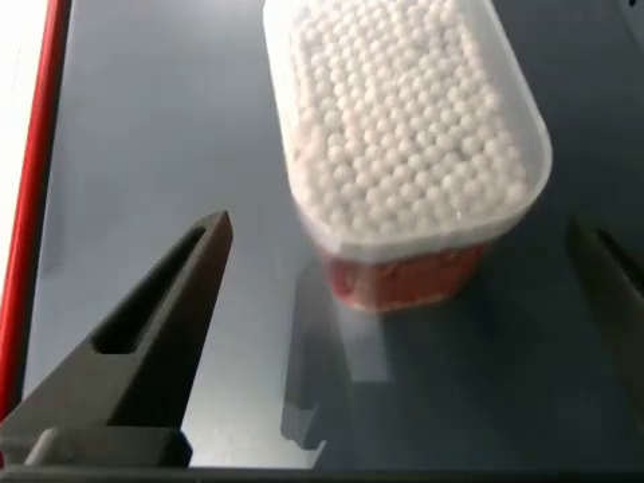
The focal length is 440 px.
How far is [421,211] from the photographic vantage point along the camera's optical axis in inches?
3.92

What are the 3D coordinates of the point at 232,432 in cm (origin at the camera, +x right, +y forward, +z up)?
(-3.1, 15.6, -6.7)

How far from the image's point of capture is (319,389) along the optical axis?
6.19 inches

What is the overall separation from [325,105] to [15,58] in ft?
0.697

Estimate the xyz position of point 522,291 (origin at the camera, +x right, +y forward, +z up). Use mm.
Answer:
(78, 164, -20)

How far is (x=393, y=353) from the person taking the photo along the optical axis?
0.159 m

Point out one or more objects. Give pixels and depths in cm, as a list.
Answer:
- box [407,134]: 10.6 cm

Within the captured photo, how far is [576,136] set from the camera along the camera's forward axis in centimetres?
18.8

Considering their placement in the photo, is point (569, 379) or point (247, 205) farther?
point (247, 205)

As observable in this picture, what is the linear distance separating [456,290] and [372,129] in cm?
8.1

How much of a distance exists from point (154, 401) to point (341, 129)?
0.073 m

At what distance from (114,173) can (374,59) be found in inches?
5.35

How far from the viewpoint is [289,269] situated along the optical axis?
0.573 ft

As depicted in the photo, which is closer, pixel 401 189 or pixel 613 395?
pixel 401 189

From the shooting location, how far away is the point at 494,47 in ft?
0.368

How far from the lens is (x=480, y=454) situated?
5.67 inches

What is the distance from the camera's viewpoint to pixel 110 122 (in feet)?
0.692

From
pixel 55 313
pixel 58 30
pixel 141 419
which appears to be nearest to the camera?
pixel 141 419
